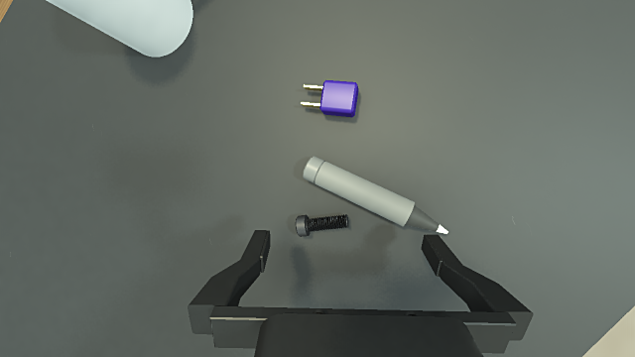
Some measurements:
Q: What is the remaining forward travel for the fingers to reach the plug?
A: ~2.5in
Q: How much approach distance remains between the fingertips and the bolt?
A: ~1.3in
Q: Robot self-check: advance 2in in gripper direction; still short of the marker?
A: no
Q: What is the depth value of the spot at x=430, y=281?
A: ~7.7in
